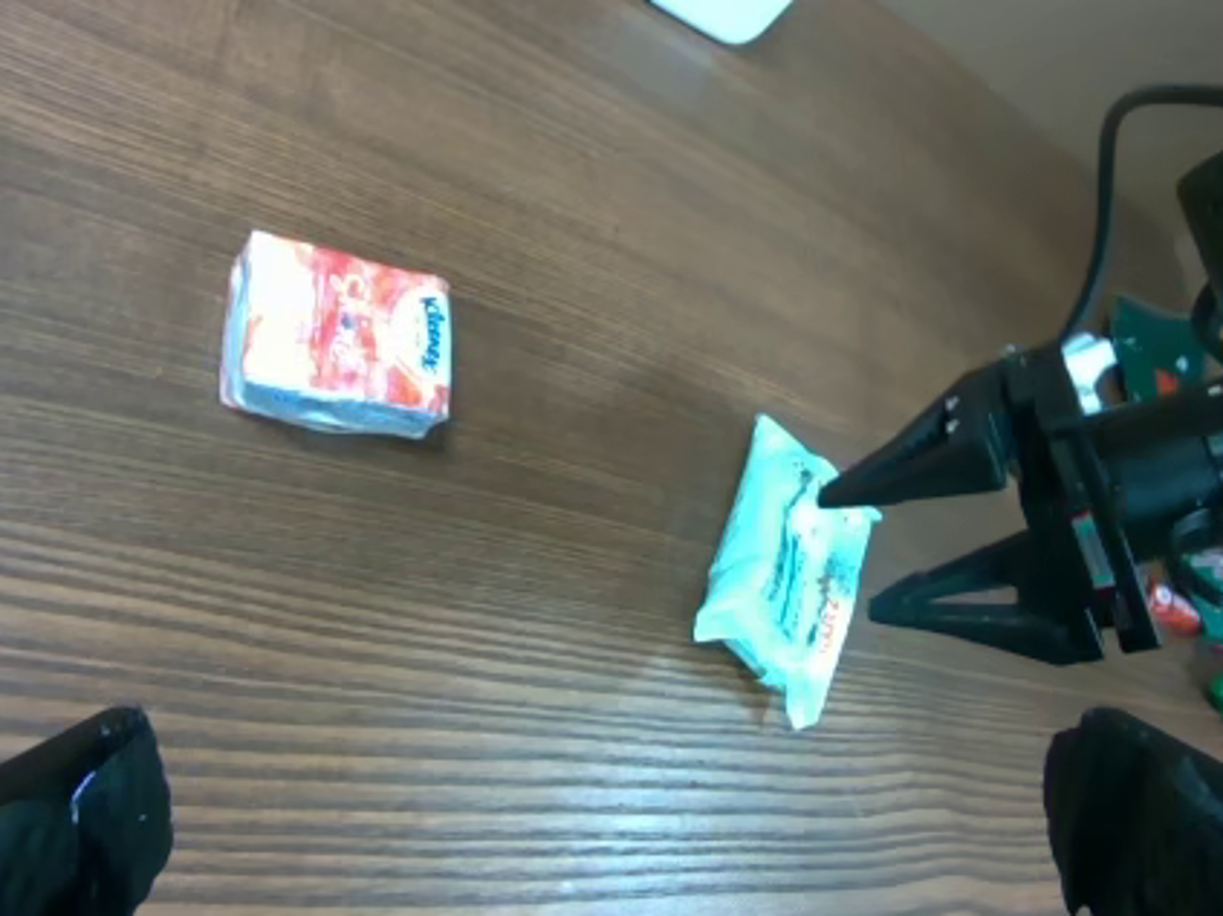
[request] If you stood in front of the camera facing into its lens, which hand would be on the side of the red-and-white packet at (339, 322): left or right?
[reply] right
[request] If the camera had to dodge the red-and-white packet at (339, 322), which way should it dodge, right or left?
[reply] right
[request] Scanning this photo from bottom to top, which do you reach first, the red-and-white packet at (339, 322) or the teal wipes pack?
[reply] the teal wipes pack
